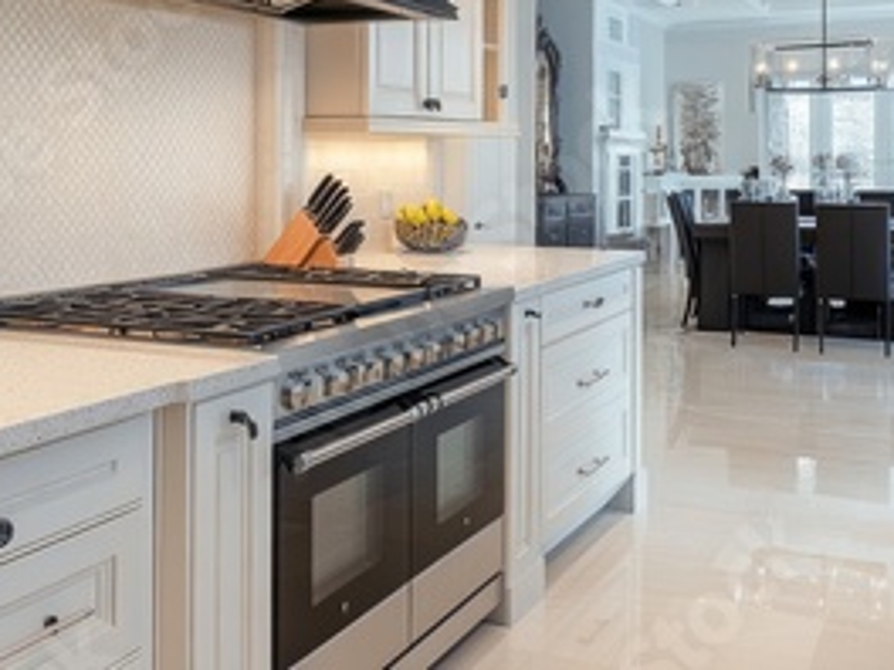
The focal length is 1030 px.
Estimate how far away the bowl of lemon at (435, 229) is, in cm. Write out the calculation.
Endpoints: (392, 226), (469, 226)
Physical size ~ 27.3 cm
Size in pixels = 469 - 392 = 77 px
Depth = focal length * physical size / size in pixels = 1030 * 27.3 / 77 = 365.2 cm
